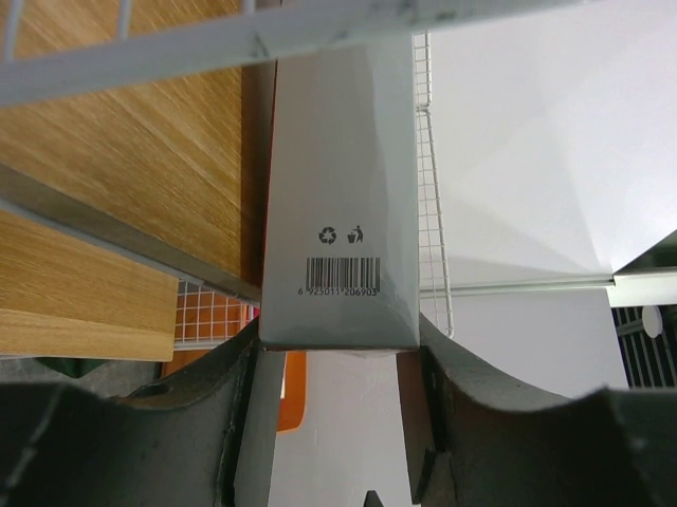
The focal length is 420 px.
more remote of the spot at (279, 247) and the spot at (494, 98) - The spot at (494, 98).
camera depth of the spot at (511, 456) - 40 mm.
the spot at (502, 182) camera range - 591 mm.
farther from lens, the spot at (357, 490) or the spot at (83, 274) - The spot at (357, 490).
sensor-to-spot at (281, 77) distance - 110 mm.
